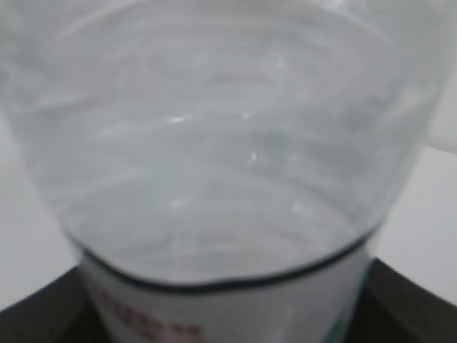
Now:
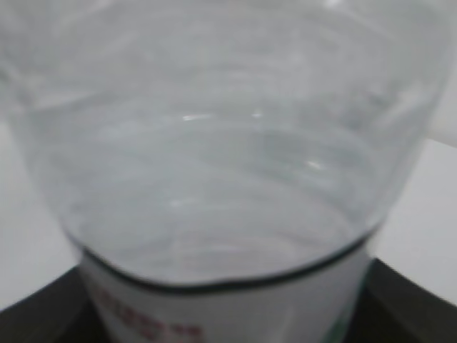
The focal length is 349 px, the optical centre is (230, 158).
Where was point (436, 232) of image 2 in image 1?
[374, 218]
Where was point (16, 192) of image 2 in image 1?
out of view
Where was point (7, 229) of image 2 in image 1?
out of view
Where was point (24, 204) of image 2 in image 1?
out of view
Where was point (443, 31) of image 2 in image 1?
[370, 25]
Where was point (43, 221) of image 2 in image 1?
out of view
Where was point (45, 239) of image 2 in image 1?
out of view
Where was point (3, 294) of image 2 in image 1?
out of view
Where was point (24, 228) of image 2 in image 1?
out of view
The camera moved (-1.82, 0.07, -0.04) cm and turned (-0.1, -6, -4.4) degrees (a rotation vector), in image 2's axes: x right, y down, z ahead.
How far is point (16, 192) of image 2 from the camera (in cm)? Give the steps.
Match in image 1: out of view, so can't triangulate
Depth by eye ≈ 31.3 cm
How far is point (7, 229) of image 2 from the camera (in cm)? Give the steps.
Match in image 1: out of view, so can't triangulate
Depth by eye ≈ 28.0 cm
